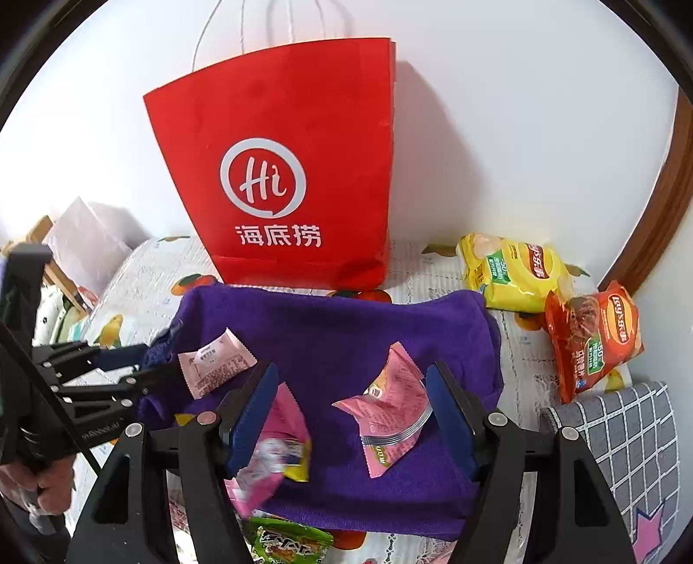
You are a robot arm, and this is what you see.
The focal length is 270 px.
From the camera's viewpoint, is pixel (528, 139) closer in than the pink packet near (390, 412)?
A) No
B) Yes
A)
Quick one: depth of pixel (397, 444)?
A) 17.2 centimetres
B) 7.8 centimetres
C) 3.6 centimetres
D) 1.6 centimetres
A)
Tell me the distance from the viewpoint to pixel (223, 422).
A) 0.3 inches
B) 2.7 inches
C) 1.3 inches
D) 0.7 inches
B)
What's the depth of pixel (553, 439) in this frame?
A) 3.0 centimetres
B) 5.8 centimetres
B)
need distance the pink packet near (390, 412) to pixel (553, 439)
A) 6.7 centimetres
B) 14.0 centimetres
B)
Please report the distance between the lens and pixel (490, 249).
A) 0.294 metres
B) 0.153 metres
A)
